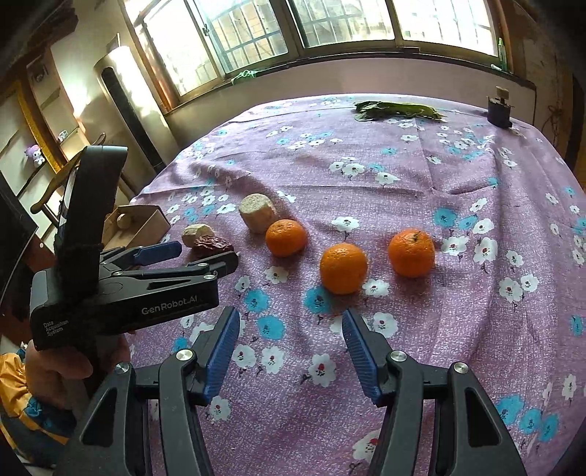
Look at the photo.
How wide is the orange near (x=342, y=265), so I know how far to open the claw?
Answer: approx. 33 mm
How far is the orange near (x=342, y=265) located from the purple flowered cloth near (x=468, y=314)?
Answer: approx. 93 mm
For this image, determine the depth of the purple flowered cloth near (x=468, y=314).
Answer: approx. 103 mm
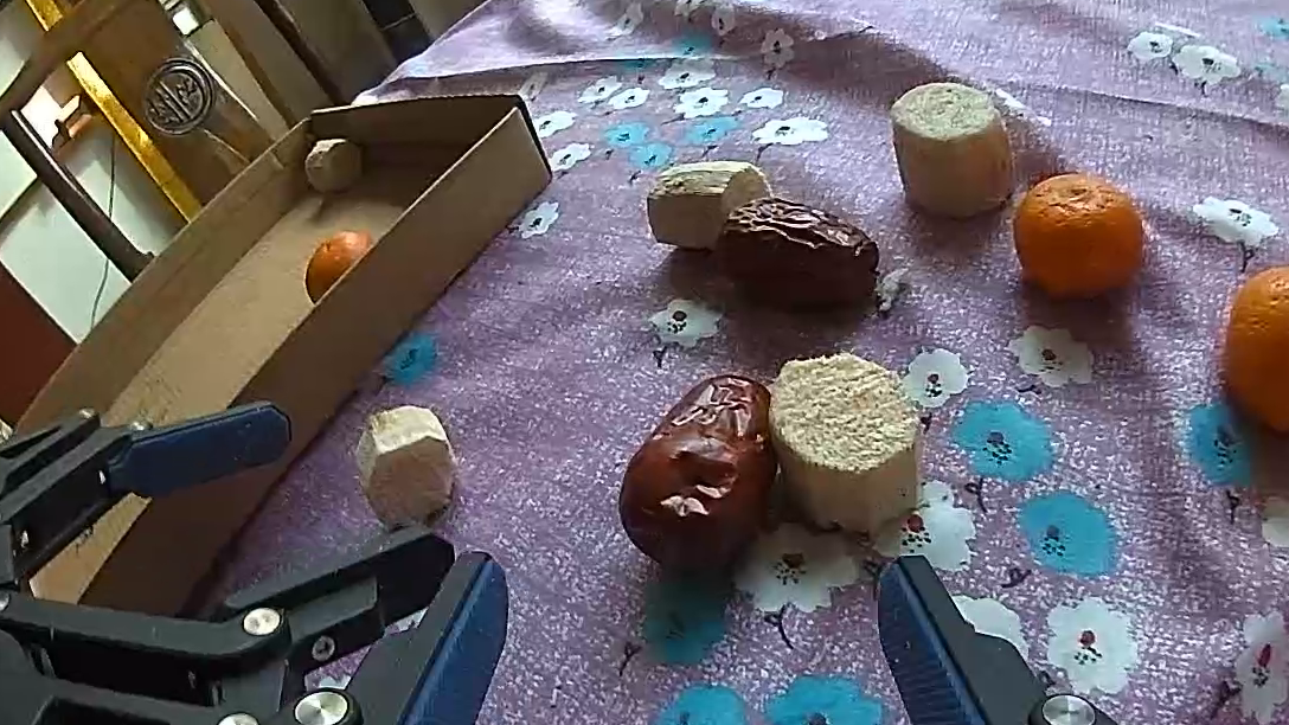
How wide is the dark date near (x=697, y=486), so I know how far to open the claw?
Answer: approx. 29 mm
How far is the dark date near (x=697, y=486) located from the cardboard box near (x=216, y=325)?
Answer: approx. 303 mm
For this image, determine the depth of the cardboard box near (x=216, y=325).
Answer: approx. 317 mm
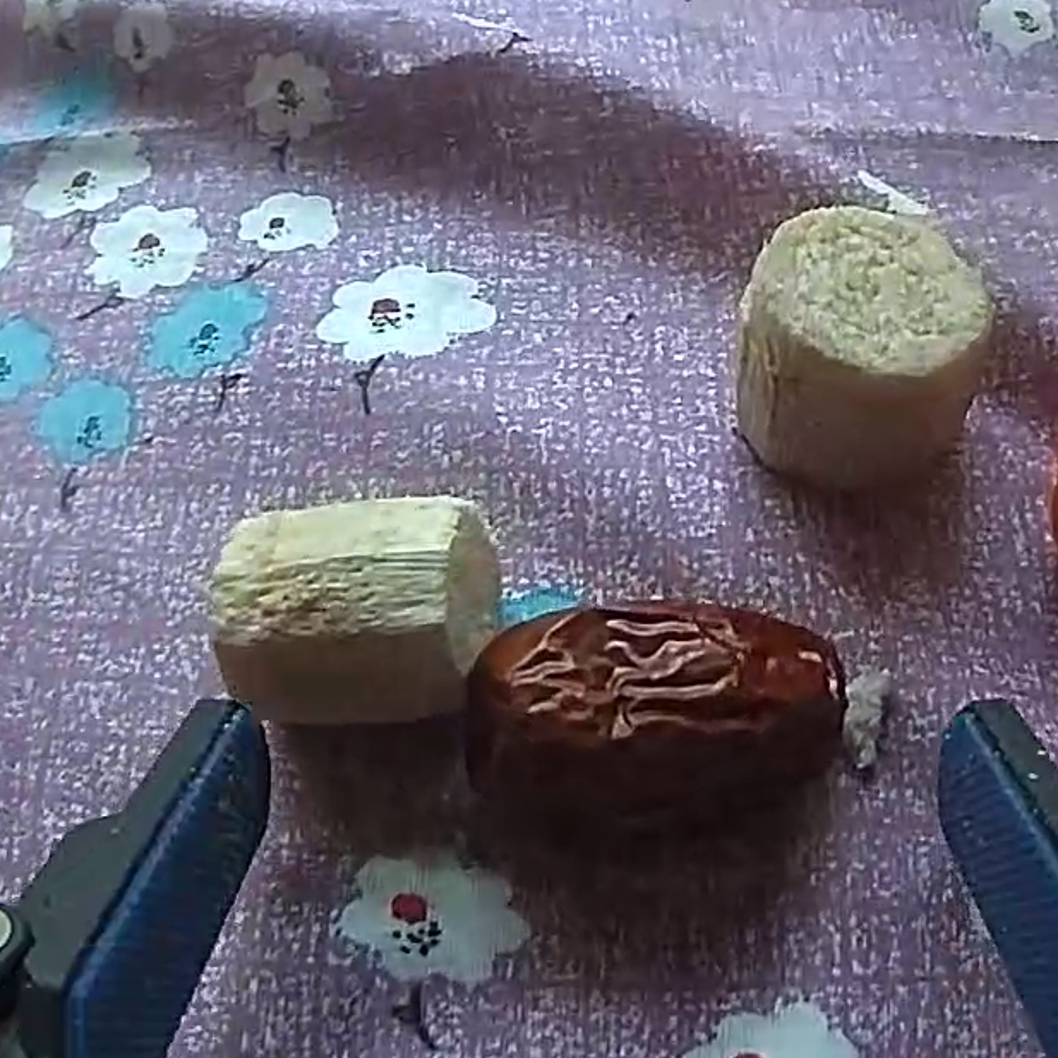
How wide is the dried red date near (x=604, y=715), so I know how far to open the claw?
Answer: approx. 27 mm
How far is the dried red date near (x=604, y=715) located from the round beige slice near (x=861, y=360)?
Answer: approx. 54 mm
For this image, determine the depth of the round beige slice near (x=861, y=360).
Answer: approx. 129 mm
